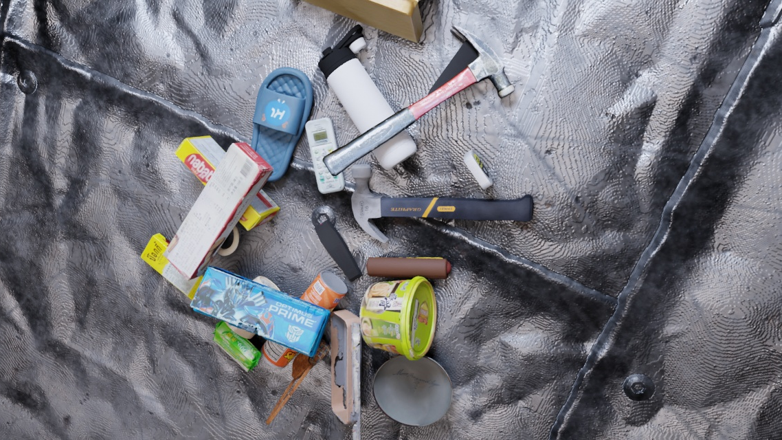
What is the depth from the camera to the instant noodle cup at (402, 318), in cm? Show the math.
Opposite edges: (415, 277), (415, 360)
Physical span parallel to the image plane: about 14.6 cm
Apparent span = 360 - 277 = 83 px
Focal length: about 630 px
Depth = focal length * physical span / apparent span = 630 * 14.6 / 83 = 110.8 cm
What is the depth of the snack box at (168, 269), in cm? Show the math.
Opposite edges: (147, 243), (198, 287)
Physical span parallel to the image plane: about 13.8 cm
Apparent span = sqrt((198 - 147)^2 + (287 - 243)^2) = 67 px
Depth = focal length * physical span / apparent span = 630 * 13.8 / 67 = 129.8 cm
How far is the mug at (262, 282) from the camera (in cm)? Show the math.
Opposite edges: (269, 279), (238, 335)
Physical span parallel to the image plane: about 12.5 cm
Apparent span = sqrt((269 - 238)^2 + (335 - 279)^2) = 64 px
Depth = focal length * physical span / apparent span = 630 * 12.5 / 64 = 123.0 cm
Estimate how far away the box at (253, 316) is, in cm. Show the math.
Opposite edges: (199, 286), (322, 335)
Physical span parallel to the image plane: about 24.1 cm
Apparent span = sqrt((322 - 199)^2 + (335 - 286)^2) = 132 px
Depth = focal length * physical span / apparent span = 630 * 24.1 / 132 = 115.0 cm
